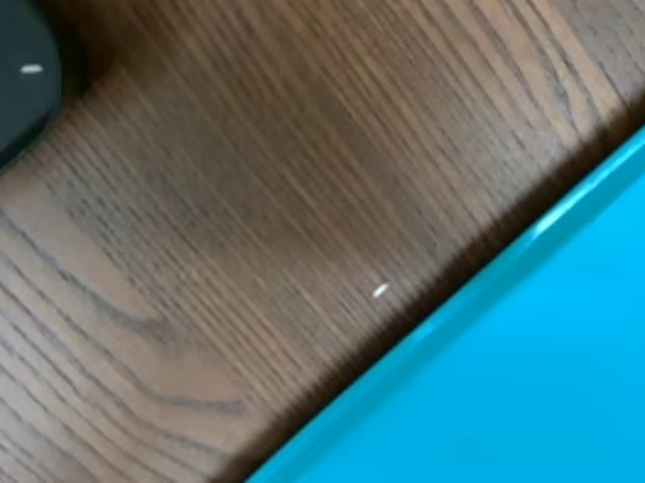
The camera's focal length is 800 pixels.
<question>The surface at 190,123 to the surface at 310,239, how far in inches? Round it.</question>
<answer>2in</answer>
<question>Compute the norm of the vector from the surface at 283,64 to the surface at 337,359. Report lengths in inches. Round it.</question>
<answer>4in</answer>
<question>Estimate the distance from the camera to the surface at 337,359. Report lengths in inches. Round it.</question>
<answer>11in</answer>
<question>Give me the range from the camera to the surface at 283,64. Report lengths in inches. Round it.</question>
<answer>10in</answer>
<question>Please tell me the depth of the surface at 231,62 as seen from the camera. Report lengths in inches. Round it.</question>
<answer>10in</answer>
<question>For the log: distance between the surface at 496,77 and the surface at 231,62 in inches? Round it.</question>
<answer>3in</answer>
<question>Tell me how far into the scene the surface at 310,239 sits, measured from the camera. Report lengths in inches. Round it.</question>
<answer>10in</answer>
